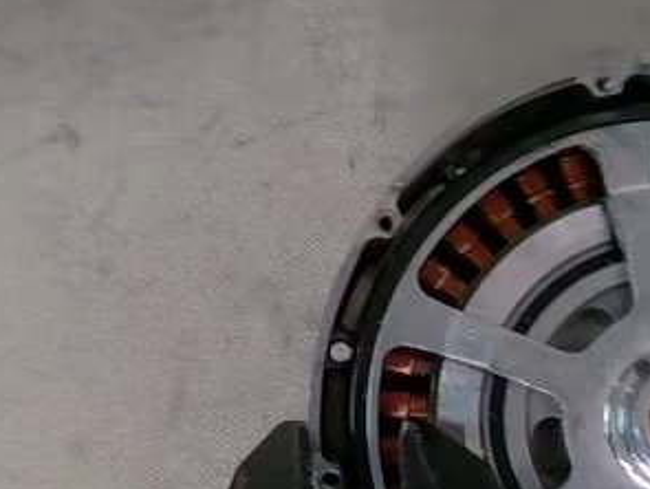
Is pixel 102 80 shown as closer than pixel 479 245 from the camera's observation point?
No

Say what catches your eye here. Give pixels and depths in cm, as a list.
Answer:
- motor housing [646, 432]: 11.2 cm

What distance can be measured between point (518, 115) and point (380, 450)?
2.05 inches

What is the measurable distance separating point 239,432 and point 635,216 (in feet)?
0.270

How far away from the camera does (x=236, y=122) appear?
19.0cm

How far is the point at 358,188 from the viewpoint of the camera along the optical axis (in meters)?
0.174

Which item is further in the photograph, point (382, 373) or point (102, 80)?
point (102, 80)

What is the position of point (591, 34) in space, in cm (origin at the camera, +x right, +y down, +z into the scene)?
(4.9, -3.8, 16.9)

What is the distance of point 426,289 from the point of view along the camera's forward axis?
12.0 cm

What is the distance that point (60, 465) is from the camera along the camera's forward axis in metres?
0.173

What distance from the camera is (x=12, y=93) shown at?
215 millimetres

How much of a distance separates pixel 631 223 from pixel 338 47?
0.089 m

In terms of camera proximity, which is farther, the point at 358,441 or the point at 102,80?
the point at 102,80

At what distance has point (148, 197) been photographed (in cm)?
19.0

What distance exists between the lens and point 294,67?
0.191 metres

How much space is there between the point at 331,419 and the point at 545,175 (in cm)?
4.5

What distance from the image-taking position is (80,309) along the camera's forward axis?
18.5cm

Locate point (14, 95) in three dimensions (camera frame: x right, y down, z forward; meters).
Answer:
(-0.077, -0.037, 0.214)
